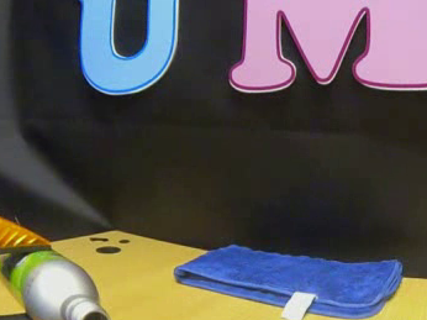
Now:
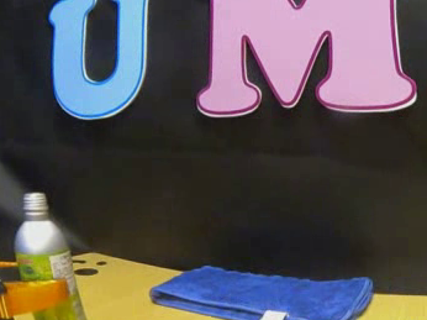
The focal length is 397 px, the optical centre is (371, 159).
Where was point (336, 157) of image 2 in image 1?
[371, 136]
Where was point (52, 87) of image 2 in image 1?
[79, 63]
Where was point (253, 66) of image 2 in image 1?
[288, 41]
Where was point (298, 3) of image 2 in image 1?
out of view
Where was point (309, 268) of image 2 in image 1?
[338, 249]
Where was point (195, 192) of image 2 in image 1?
[224, 169]
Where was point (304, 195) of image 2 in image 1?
[336, 175]
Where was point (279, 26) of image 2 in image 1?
[316, 2]
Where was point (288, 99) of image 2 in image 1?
[323, 75]
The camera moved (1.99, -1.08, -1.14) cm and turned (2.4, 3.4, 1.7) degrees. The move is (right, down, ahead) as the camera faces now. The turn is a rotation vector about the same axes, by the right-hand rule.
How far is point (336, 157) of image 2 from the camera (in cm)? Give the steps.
Same point in image 1: (371, 136)
Lens distortion: small
With the camera's turn undone = (371, 136) rotated by (-2.4, -3.4, -1.7) degrees = (347, 153)
Shift in x = 347 − 336 = 11 px
Pixels from centre = 347 − 371 = -24 px
Depth = (focal length × move right − pixels from centre × move ahead) / shift = (397 × 1.99 − (-24) × (-1.14)) / 11 = (790.03 − 27.36) / 11 = 762.67 / 11 = 69.3 cm
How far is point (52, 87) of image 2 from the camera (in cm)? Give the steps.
Same point in image 1: (79, 63)
Lens distortion: too large to triangulate
Depth by eye ≈ 76.3 cm
